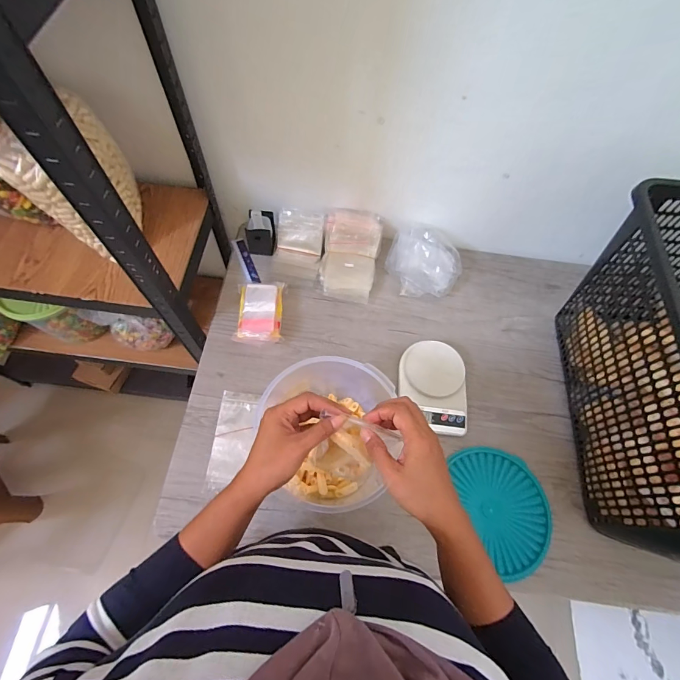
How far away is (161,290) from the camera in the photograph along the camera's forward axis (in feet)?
2.01

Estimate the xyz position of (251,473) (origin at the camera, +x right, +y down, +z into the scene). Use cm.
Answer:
(-9.0, 13.6, 36.1)

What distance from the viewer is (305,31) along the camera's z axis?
22.42 inches

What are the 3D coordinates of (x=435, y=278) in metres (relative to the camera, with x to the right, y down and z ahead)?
(0.201, -0.130, 0.777)

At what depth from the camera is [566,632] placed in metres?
1.15

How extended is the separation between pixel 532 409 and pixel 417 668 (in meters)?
0.61

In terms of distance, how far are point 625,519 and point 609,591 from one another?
0.14m

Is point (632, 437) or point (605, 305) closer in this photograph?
point (632, 437)

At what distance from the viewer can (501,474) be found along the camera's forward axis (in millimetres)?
662

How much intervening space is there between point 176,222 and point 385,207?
44.5 centimetres

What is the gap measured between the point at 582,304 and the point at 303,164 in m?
0.61

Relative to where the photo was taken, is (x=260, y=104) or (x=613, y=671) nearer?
(x=260, y=104)

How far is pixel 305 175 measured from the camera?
762 millimetres

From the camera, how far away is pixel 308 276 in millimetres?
790

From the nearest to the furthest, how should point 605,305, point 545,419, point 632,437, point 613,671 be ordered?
1. point 632,437
2. point 605,305
3. point 545,419
4. point 613,671

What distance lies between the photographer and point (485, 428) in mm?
701

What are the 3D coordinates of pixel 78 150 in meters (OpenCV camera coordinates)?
(-0.282, -0.204, 0.378)

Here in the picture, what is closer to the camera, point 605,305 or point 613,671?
point 605,305

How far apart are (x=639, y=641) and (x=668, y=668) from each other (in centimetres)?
7.2

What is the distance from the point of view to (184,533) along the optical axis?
1.172 feet

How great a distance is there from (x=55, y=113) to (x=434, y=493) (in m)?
0.52

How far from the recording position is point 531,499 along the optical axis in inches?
25.60

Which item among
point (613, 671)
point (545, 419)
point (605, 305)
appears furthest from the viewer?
point (613, 671)
